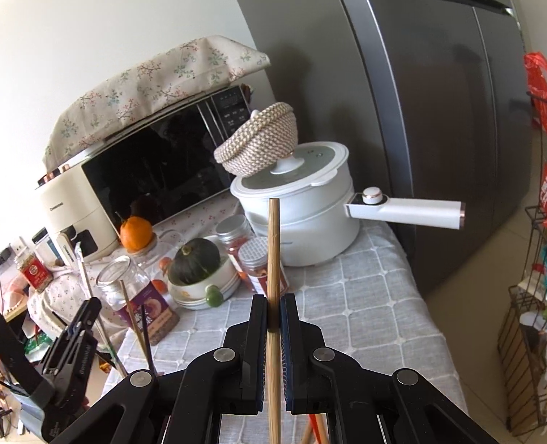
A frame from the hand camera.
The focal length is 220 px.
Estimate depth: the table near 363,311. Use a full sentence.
From where the picture was taken, the table near 363,311 is about 38.5 cm away.

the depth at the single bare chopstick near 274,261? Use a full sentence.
The depth at the single bare chopstick near 274,261 is 13.2 cm.

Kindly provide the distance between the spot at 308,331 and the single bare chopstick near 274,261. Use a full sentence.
Measured in 3D, the distance from the spot at 308,331 to the single bare chopstick near 274,261 is 4.6 cm.

